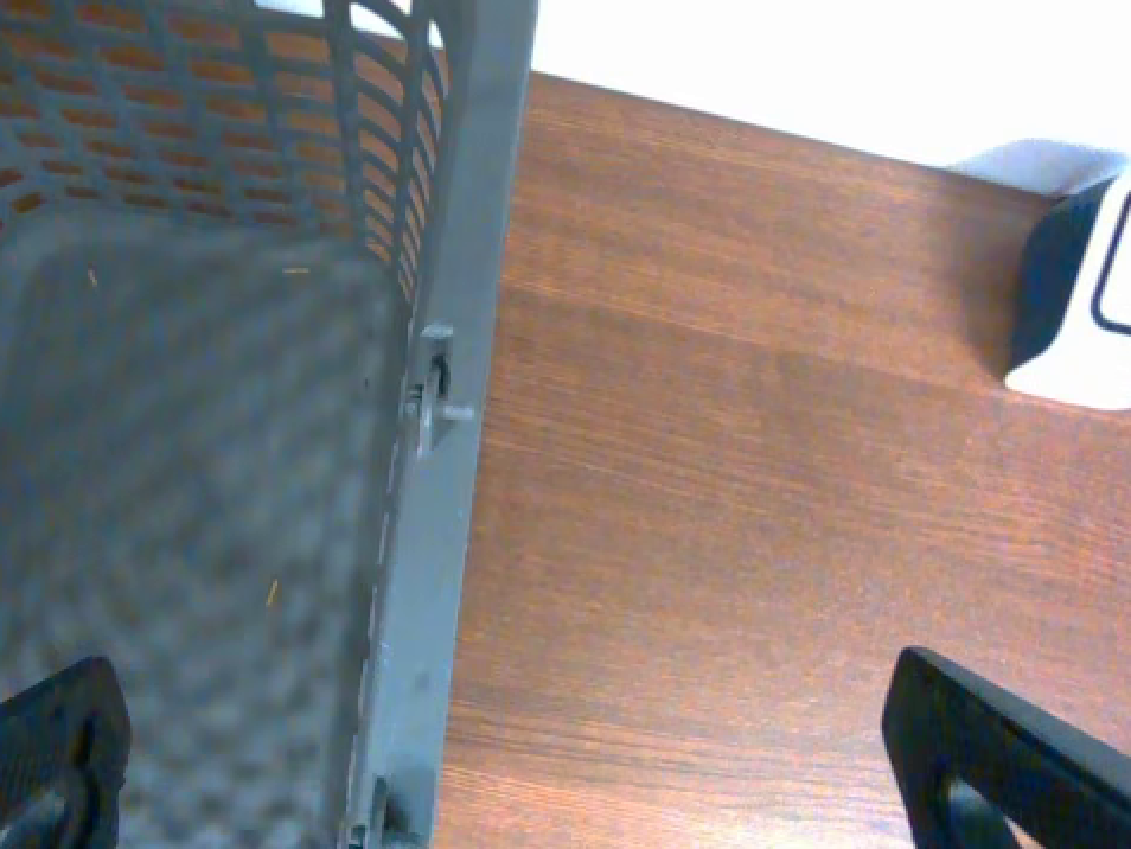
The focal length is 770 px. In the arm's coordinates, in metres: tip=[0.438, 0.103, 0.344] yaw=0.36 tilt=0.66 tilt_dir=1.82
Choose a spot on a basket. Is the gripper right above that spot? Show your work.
Basket: at (126, 221)
Where the gripper would land: (456, 604)
Gap right in the picture ≈ -0.194 m
Gap up in the picture ≈ 0.214 m
Picture right, in the arm's axes = (cos(yaw), sin(yaw)) = (cos(0.36), sin(0.36)) = (0.936, 0.352)
Picture up, in the arm's axes = (-sin(yaw), cos(yaw)) = (-0.352, 0.936)
Move = gap right × picture right + gap up × picture up = -0.194 × (0.936, 0.352) + 0.214 × (-0.352, 0.936) = (-0.257, 0.132) m
New position = tip + move = (0.438, 0.103) + (-0.257, 0.132) = (0.181, 0.235) m
Length of the move = √((-0.257)² + 0.132²) = 0.289 m
Lined up (within 0.02 m)? 0.289 ≥ 0.02, so no
